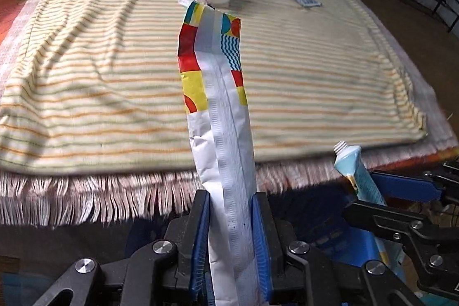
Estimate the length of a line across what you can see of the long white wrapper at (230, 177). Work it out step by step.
True size ~ 2.6 cm
Opposite edges: (201, 182), (255, 174)
Size in pixels = sqrt((255 - 201)**2 + (182 - 174)**2) = 55 px
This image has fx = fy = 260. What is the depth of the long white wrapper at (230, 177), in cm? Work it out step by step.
Depth = focal length * true size / size in pixels = 260 * 2.6 / 55 = 12.3 cm
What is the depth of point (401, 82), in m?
0.299
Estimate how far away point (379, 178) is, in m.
0.159
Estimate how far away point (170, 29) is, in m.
0.253
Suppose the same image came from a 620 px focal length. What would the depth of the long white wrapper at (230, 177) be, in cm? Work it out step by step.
Depth = focal length * true size / size in pixels = 620 * 2.6 / 55 = 29.3 cm
